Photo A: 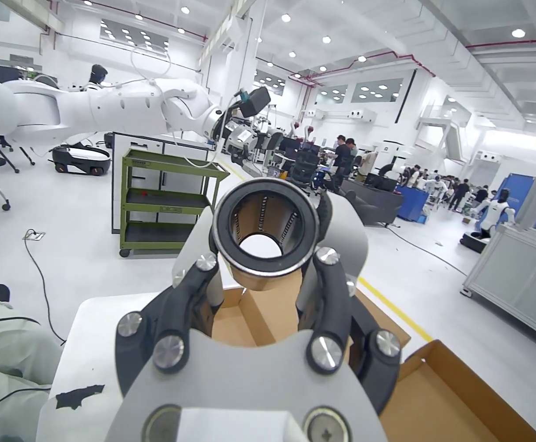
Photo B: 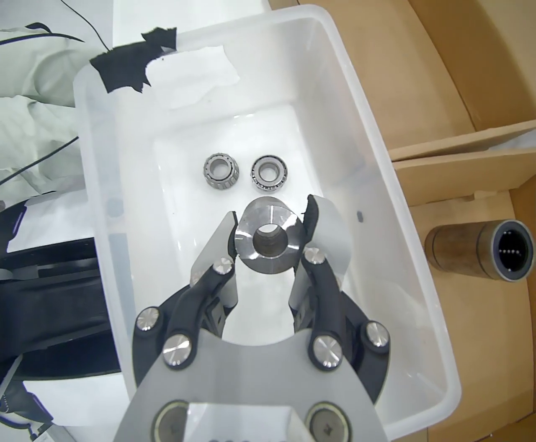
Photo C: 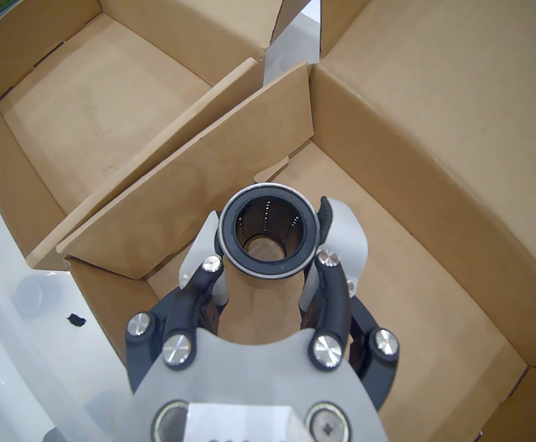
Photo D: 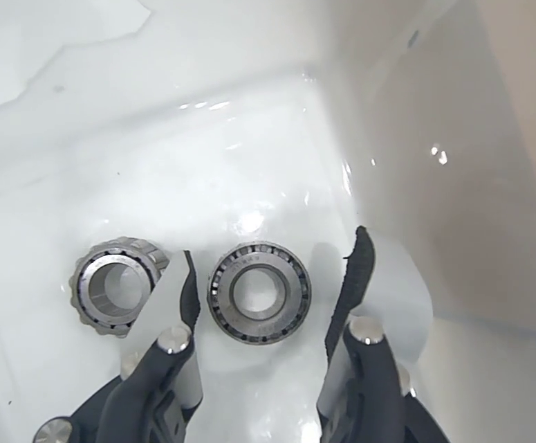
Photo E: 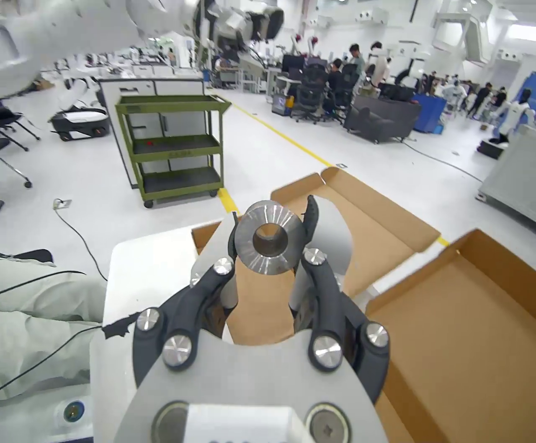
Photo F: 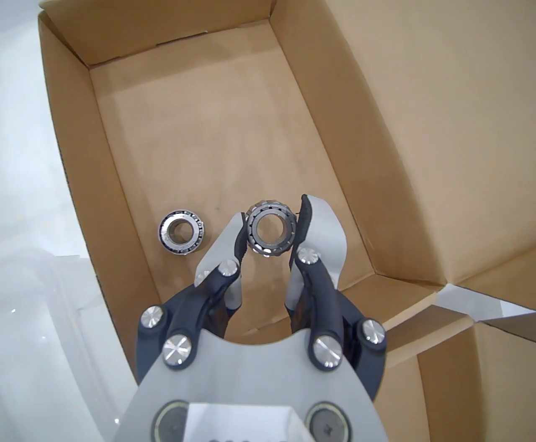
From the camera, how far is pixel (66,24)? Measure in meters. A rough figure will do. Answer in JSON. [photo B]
{"estimate_m": 0.9}
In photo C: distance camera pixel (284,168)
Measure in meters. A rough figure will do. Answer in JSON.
{"estimate_m": 0.2}
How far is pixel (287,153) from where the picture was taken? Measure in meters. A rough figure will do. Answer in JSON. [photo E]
{"estimate_m": 2.5}
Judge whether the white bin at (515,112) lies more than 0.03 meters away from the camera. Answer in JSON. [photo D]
{"estimate": true}
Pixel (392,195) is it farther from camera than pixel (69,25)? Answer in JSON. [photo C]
{"estimate": false}
